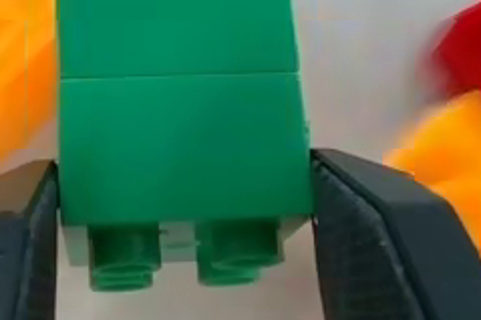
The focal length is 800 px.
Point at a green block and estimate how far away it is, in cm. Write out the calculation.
Pixel: (182, 105)
Edge pixels: (59, 122), (304, 109)
Apparent size = √((304 − 59)² + (122 − 109)²) = 245 px
Real size ≈ 3.1 cm
Distance from the camera = focal length × real size ÷ apparent size = 800 × 3.1 ÷ 245 = 10.1 cm
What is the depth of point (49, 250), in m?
0.084
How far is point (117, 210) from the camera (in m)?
0.095
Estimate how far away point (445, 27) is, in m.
0.194
